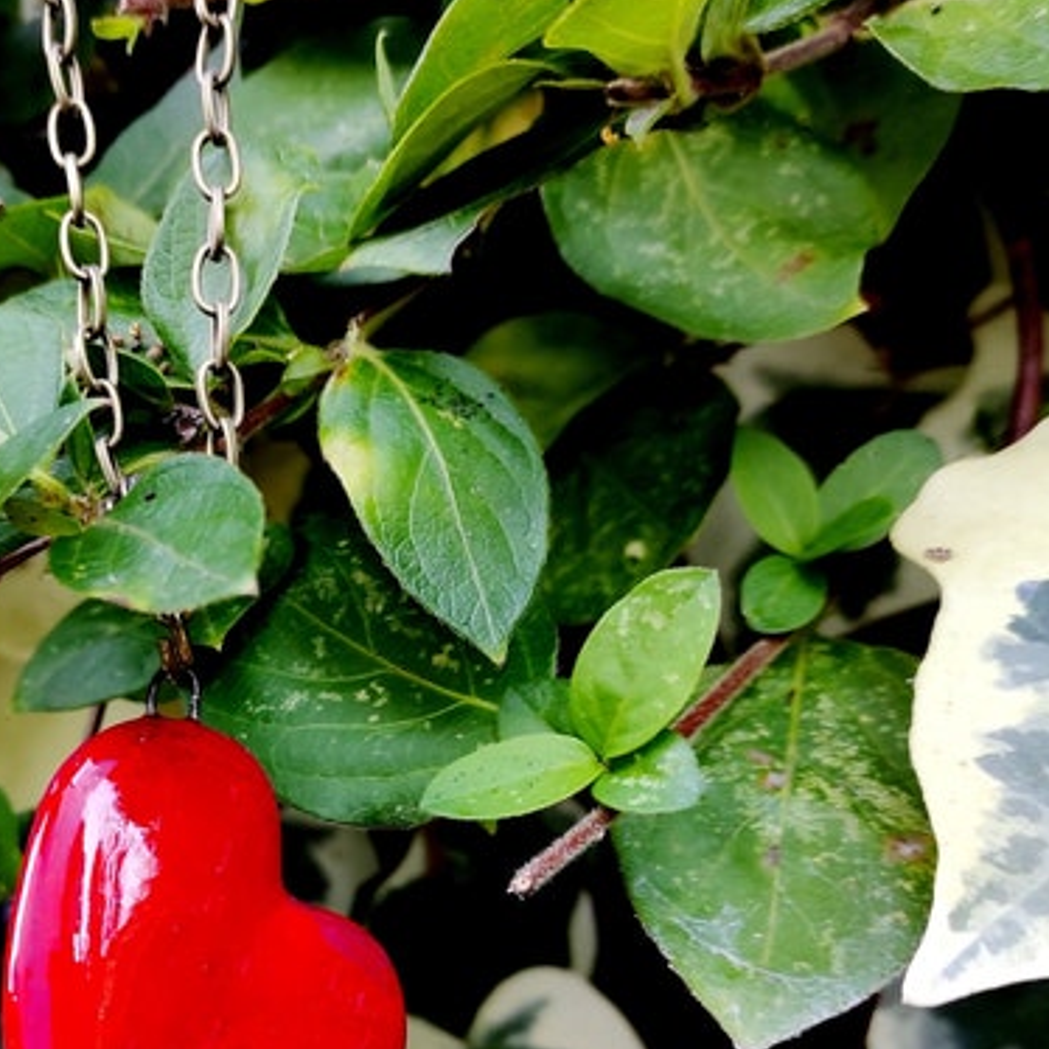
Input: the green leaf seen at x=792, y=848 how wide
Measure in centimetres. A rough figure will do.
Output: It's about 3 cm across.
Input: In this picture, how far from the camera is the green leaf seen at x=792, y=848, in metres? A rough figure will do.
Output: Depth: 0.21 m.
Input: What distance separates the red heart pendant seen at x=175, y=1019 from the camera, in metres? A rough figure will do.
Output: It's about 0.20 m away.
